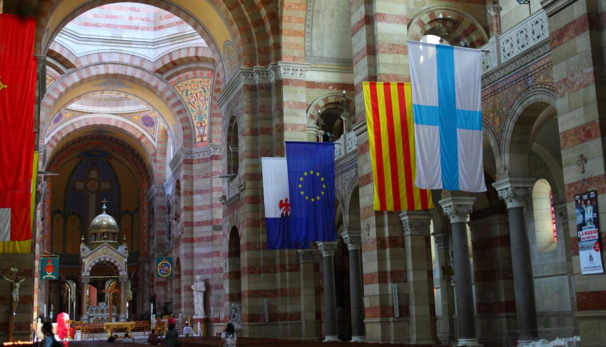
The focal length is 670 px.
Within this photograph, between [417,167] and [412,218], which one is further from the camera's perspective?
[412,218]

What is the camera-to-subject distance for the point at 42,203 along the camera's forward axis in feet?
142

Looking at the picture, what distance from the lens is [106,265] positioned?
5028cm

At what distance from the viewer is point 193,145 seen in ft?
116

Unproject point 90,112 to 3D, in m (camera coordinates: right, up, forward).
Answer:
(-13.38, 3.85, 42.42)

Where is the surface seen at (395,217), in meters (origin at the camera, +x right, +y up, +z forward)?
(2.18, -1.02, 15.83)

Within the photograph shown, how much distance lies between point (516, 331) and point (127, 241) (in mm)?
41012

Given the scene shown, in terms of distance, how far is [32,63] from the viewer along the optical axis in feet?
39.1

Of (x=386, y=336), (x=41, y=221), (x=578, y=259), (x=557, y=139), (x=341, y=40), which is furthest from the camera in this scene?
(x=41, y=221)

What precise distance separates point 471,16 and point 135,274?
38342 millimetres

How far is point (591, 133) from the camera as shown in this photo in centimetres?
977

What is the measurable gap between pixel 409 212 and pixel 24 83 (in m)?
8.57

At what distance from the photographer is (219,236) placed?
111 feet

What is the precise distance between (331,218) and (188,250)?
56.2 ft

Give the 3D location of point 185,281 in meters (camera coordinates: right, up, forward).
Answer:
(-5.91, -5.45, 34.07)

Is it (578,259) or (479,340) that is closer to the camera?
(578,259)

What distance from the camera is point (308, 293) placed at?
21.9 metres

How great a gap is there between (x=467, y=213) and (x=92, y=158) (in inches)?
1662

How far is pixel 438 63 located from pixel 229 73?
13.9m

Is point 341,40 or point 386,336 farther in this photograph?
point 341,40

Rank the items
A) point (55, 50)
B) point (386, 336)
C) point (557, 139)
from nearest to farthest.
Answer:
point (386, 336) → point (557, 139) → point (55, 50)

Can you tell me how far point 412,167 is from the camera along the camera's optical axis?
14.0 meters

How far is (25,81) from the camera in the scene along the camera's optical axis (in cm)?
1180
